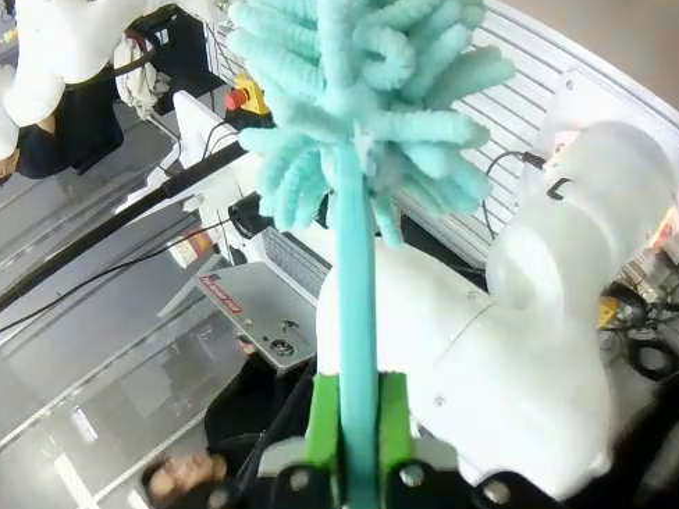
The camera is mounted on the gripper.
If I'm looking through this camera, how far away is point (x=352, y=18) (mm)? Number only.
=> 116
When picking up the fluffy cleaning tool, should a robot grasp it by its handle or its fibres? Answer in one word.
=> Handle
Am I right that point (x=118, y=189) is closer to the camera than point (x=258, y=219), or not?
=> No.
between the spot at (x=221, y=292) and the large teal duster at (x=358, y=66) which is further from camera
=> spot at (x=221, y=292)
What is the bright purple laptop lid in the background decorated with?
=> The laptop lid is silver-grey, not purple, and it has stickers on it.
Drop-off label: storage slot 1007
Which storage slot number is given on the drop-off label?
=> Slot 1007
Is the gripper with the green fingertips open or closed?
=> The gripper is closed around a handle.
